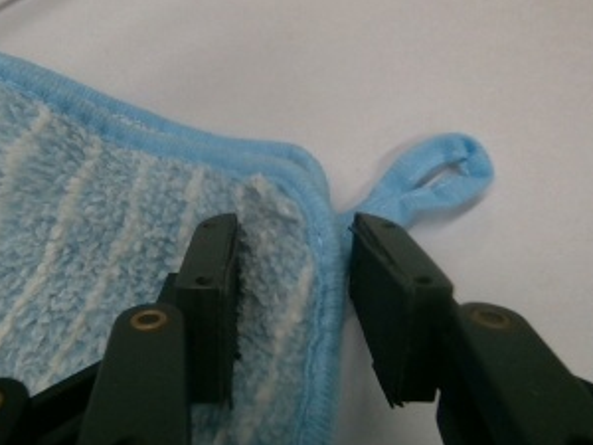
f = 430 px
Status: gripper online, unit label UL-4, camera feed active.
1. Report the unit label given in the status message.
UL-4
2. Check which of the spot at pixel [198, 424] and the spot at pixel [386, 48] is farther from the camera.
spot at pixel [386, 48]
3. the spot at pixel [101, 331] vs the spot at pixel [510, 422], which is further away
spot at pixel [101, 331]
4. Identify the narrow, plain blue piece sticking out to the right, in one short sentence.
It is a fabric hanging loop.
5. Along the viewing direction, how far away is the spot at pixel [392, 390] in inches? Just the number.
3.1
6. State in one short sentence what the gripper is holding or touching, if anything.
The gripper's fingers are on either side of the edge of a blue striped cloth, and seem to be touching it.
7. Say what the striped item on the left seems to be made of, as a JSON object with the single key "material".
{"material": "fabric"}
